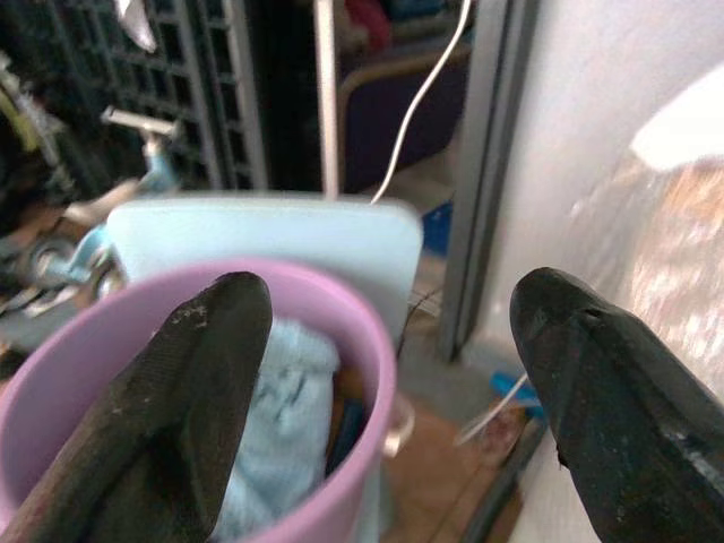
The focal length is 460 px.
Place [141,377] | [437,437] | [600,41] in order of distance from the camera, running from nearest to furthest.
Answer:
1. [141,377]
2. [600,41]
3. [437,437]

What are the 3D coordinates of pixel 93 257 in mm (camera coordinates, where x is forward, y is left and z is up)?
(1142, 677, 34)

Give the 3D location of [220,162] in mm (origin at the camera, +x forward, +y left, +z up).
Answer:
(1286, 406, 303)

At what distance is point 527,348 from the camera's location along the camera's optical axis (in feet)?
0.31

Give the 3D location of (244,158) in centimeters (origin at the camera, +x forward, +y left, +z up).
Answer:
(128.6, 33.7, 31.3)

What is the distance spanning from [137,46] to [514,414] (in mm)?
1327

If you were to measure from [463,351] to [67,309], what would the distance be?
977 mm

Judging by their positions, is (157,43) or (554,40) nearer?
(554,40)

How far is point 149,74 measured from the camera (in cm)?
126.3

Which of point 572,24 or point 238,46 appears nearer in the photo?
point 572,24

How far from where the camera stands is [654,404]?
0.06 metres

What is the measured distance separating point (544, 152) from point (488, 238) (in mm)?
190

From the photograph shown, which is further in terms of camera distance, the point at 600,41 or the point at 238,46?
the point at 238,46

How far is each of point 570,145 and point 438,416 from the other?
22.04 inches

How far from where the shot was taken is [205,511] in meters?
0.07

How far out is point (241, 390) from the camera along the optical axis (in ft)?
0.27

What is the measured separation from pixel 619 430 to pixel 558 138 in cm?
75.6

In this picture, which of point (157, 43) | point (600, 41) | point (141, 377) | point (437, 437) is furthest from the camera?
point (157, 43)

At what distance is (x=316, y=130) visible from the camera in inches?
49.23

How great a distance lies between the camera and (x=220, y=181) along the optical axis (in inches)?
51.66

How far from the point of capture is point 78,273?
1159 mm

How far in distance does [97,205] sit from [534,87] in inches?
39.00

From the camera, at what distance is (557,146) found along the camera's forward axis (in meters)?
0.74
